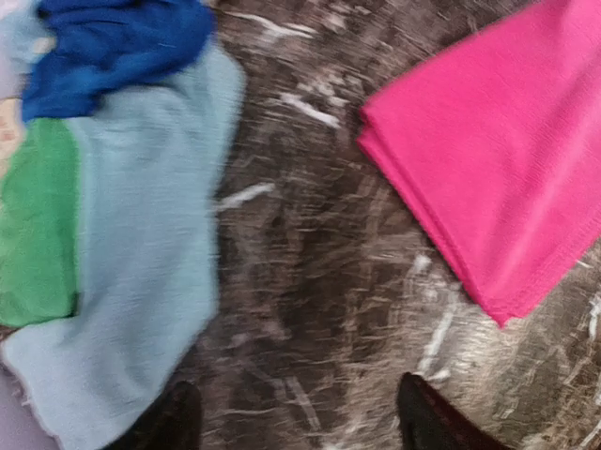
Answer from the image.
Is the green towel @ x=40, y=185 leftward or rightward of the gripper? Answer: Left.
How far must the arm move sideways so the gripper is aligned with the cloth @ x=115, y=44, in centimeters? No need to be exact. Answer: 14 cm to the left.
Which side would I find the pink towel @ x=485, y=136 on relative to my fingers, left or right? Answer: Right.
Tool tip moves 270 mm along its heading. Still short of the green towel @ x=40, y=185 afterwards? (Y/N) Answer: N.
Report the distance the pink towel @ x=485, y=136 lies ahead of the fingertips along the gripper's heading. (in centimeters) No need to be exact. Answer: 10 cm.
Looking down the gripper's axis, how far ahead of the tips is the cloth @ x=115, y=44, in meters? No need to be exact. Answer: 0.17 m.
